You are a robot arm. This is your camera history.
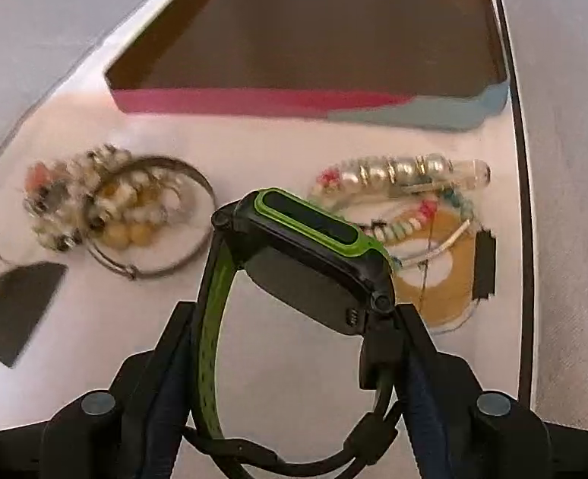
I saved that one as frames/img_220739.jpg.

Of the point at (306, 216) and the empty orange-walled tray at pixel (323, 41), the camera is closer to the point at (306, 216).
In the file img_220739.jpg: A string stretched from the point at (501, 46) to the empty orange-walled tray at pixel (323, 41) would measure 5 inches.
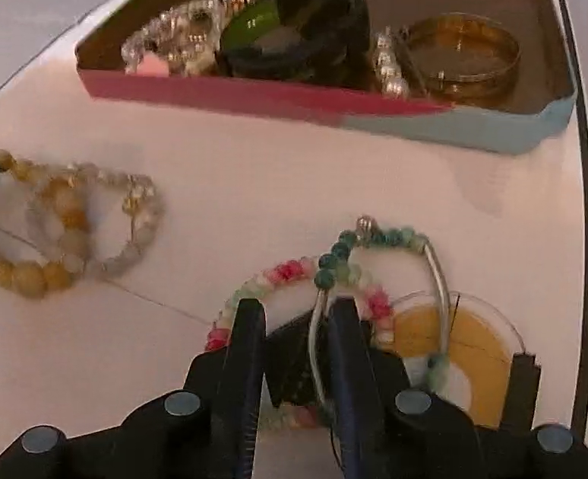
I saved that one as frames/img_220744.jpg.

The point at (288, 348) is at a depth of 5 inches.
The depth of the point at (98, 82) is 8 inches.
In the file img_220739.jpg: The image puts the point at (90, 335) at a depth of 7 inches.
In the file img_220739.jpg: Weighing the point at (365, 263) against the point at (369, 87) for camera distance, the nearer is the point at (365, 263).
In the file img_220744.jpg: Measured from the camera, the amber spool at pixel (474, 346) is 5 inches away.
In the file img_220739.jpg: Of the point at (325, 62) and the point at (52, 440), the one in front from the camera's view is the point at (52, 440).
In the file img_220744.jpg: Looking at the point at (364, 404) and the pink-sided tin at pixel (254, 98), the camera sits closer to the point at (364, 404).
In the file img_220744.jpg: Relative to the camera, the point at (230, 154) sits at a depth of 7 inches.
